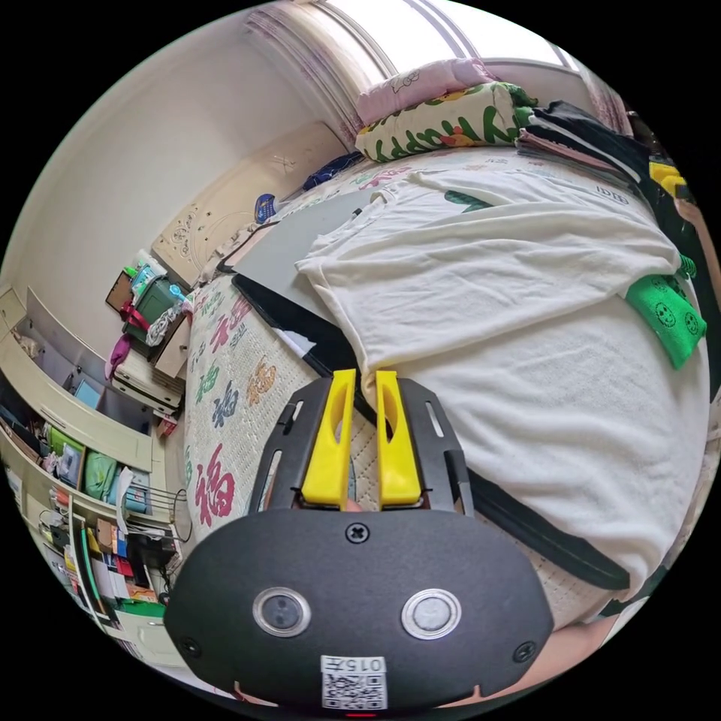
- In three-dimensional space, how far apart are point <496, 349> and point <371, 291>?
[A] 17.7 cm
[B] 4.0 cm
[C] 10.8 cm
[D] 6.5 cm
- [A]
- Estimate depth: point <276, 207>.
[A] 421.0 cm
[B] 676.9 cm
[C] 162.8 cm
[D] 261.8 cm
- [C]
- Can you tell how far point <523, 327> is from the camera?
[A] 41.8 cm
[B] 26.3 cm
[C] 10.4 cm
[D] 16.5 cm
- [D]
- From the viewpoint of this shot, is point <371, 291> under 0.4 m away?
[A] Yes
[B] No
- [A]
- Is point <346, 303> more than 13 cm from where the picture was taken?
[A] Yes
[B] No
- [A]
